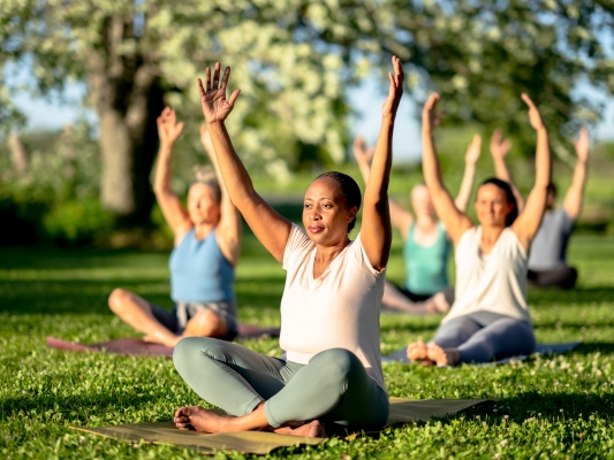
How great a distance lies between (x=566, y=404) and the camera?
9657 millimetres

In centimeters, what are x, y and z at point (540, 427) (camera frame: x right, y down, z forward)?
(120, 101, 824)

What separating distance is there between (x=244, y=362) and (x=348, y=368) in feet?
3.69

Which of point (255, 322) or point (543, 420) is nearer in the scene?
point (543, 420)

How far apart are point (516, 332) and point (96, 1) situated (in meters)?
15.5

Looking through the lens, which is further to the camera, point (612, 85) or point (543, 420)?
point (612, 85)

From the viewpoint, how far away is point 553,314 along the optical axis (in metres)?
19.0

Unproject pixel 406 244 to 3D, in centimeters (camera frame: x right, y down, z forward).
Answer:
(124, 18, 2016)

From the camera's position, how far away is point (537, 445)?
7.56m

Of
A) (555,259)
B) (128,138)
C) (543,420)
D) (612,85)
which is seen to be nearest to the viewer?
(543,420)

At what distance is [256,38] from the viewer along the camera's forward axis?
29.3 metres

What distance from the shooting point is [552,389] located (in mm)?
10560

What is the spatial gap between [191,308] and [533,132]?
27877mm

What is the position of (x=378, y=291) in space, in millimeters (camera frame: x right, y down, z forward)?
(349, 301, 7877)

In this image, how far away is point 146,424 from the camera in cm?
814

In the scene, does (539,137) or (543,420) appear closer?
(543,420)

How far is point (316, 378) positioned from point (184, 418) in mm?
1055

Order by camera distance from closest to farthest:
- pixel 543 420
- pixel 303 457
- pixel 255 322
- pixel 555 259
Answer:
1. pixel 303 457
2. pixel 543 420
3. pixel 255 322
4. pixel 555 259

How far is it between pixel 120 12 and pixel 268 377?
65.5ft

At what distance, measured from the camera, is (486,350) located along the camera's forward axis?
12159mm

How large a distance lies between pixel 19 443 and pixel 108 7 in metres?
19.4

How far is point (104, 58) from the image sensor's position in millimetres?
35041

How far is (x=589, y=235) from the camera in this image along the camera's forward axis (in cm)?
5556
